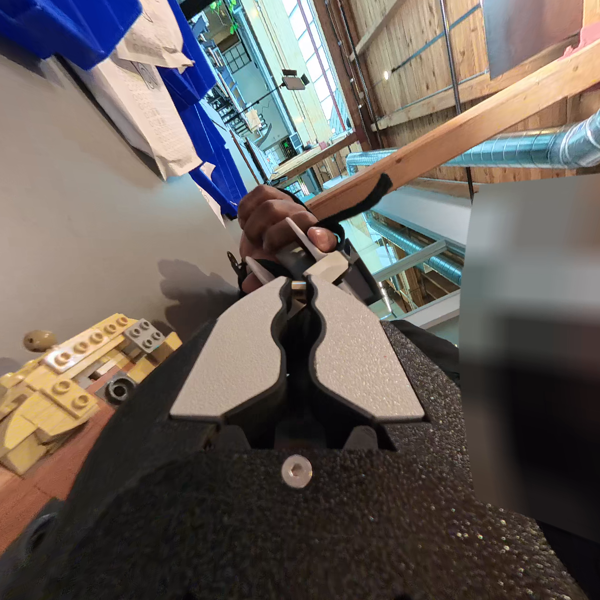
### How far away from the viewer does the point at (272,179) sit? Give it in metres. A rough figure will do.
~4.73m

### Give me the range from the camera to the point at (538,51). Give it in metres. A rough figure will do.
~1.47m

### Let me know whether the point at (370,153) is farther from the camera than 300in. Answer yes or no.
no

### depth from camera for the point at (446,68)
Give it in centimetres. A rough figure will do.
~321cm

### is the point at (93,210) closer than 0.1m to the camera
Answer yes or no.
no

